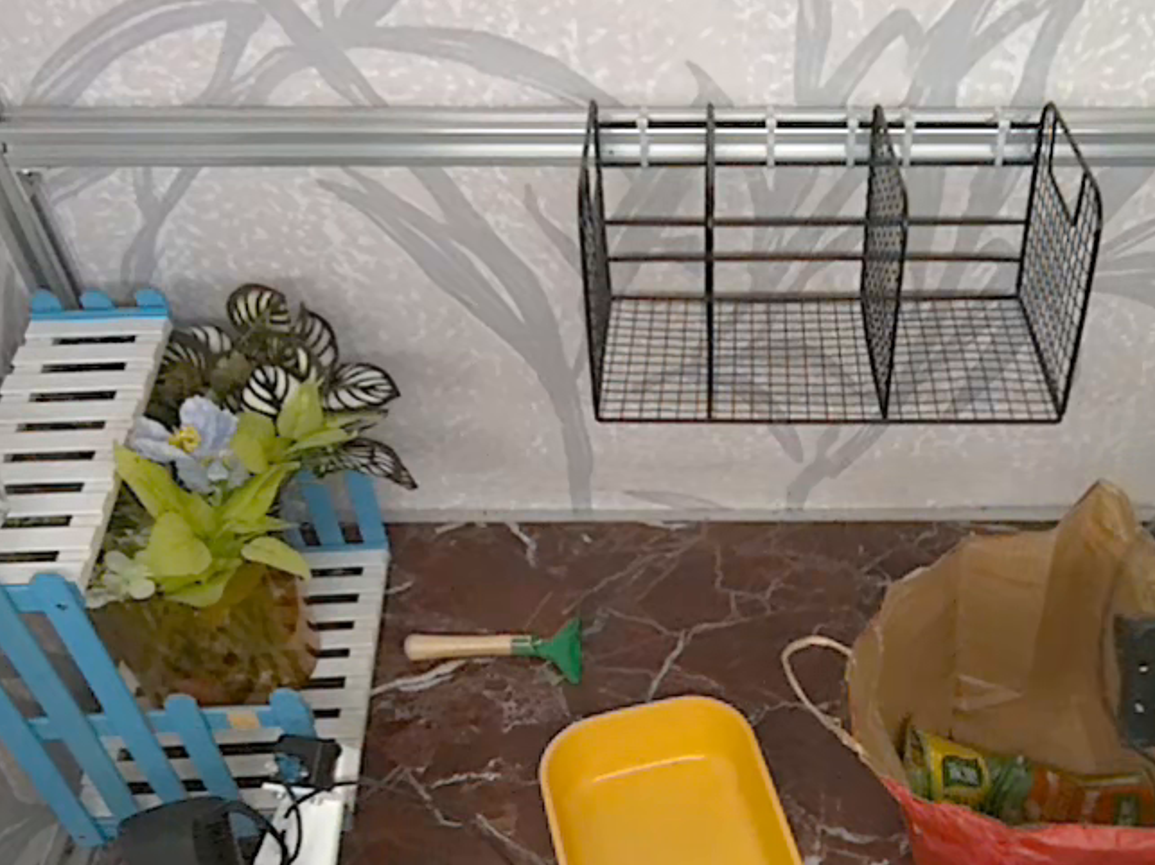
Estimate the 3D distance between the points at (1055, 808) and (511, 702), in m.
0.449
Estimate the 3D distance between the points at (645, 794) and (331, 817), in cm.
29.2
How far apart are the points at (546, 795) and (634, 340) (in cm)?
34.2
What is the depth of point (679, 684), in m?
1.120
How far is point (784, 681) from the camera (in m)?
0.880
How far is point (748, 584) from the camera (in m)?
1.190
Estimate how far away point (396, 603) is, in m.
1.177
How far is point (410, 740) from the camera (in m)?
1.083
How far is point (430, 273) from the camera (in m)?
1.077
